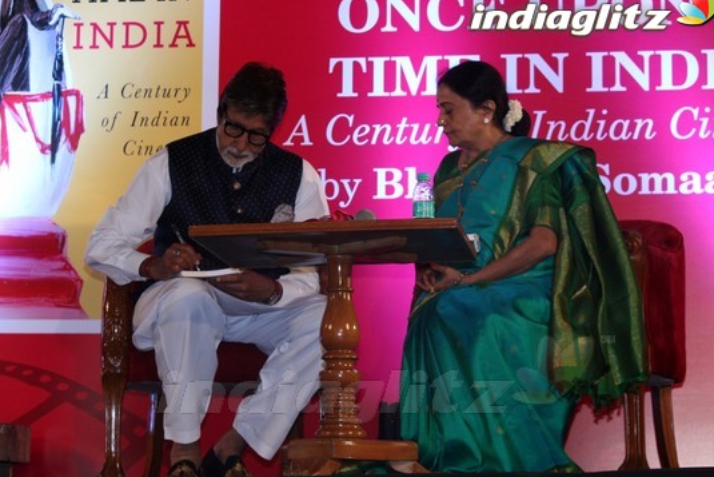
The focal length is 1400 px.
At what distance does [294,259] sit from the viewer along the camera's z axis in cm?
424

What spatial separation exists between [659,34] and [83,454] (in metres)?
2.86

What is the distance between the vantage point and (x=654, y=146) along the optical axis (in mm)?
5554

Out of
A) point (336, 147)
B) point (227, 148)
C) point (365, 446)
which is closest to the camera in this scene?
point (365, 446)

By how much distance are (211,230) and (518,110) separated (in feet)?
4.21

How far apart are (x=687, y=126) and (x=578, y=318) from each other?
4.59ft

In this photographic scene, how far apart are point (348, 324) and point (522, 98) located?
1.84 meters

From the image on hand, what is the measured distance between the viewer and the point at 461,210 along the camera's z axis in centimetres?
465

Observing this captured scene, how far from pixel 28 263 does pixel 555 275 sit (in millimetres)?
2328

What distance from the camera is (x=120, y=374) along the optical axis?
474 cm

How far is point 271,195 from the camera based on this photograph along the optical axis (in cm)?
489

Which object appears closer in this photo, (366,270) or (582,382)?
(582,382)

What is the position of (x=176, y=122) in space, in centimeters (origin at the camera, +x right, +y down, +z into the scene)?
(-74, -48, 574)

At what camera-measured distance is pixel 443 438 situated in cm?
434

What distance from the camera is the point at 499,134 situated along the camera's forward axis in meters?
4.75

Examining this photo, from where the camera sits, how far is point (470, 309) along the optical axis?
438 centimetres

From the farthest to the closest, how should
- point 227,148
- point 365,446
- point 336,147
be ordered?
point 336,147
point 227,148
point 365,446

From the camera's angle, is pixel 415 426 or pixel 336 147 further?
pixel 336 147

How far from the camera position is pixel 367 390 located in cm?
553

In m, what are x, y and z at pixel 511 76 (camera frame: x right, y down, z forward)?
(0.62, -0.65, 5.63)

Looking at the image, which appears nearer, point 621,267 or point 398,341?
point 621,267

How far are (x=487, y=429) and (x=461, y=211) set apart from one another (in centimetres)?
76

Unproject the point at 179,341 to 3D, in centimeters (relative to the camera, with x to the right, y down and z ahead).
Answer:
(-57, 33, 447)
